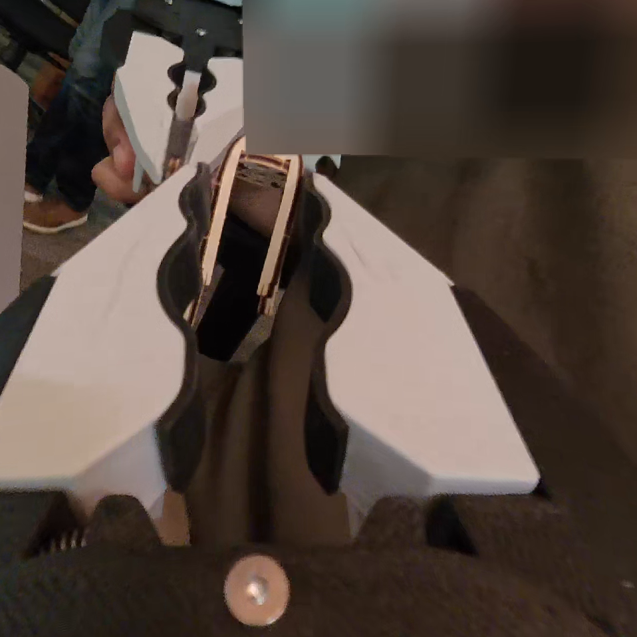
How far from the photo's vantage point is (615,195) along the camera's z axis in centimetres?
22.4

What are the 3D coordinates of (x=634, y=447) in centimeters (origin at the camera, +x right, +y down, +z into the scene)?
(10.2, 3.9, 19.7)

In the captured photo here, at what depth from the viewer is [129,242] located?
0.099 metres

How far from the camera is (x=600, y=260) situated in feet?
0.724

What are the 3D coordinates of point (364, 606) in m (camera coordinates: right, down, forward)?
(0.004, 0.025, 0.055)

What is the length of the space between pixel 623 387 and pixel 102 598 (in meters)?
0.196

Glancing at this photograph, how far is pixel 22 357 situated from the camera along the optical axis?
0.254 feet

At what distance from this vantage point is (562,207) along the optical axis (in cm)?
24.0

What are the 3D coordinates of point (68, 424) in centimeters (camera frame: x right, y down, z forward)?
(-3.3, 1.3, 7.0)

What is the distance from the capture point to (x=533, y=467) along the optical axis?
0.237 ft

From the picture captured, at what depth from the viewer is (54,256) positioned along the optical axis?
1.624 meters

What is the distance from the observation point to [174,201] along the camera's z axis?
0.110 metres

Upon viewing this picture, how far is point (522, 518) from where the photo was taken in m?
0.068
